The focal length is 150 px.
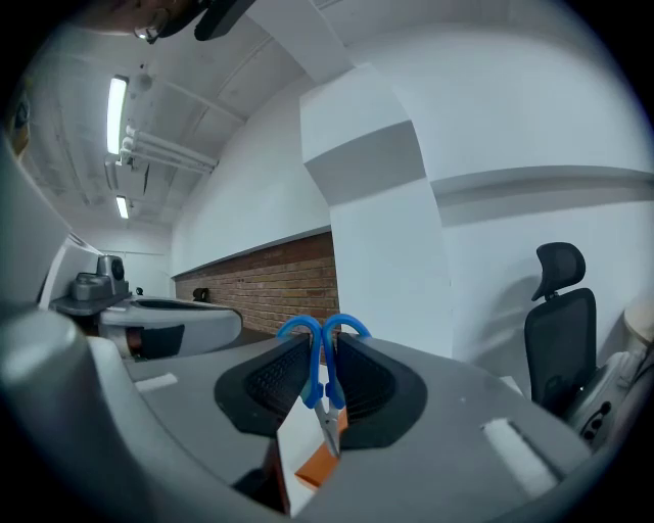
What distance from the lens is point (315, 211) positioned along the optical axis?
2.544ft

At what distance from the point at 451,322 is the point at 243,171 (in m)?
1.774

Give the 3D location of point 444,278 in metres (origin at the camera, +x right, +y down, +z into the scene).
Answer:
(0.381, 0.067, 0.429)

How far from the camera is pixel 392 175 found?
0.501 metres

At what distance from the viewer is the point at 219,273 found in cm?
160.4

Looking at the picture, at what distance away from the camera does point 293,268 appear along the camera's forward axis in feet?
3.326

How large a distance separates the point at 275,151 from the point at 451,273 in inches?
53.37

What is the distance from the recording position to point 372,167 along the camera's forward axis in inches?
19.69

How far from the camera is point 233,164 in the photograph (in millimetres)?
1375

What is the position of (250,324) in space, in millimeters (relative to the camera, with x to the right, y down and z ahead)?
(-690, 600, 1241)

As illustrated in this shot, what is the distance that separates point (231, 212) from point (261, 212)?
0.491 m

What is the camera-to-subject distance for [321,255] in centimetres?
91.3

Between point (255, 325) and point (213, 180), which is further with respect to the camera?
point (213, 180)

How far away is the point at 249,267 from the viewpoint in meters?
1.268

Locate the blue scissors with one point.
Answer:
[324, 369]

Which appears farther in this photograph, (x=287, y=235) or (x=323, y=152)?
(x=287, y=235)

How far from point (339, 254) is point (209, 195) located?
206.4 centimetres

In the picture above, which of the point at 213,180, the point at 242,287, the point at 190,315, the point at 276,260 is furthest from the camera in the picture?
the point at 213,180
